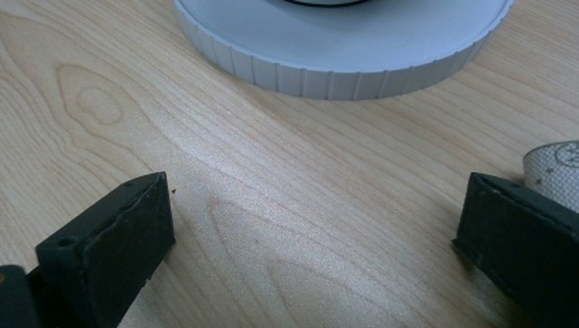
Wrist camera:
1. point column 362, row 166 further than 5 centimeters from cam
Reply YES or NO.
YES
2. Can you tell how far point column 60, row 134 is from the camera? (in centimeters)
11.3 centimeters
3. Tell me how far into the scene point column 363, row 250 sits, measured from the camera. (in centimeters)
9.3 centimeters
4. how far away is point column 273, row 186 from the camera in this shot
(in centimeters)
10.3 centimeters
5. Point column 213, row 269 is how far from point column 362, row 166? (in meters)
0.061 meters
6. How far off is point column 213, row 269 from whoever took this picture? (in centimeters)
9.0 centimeters
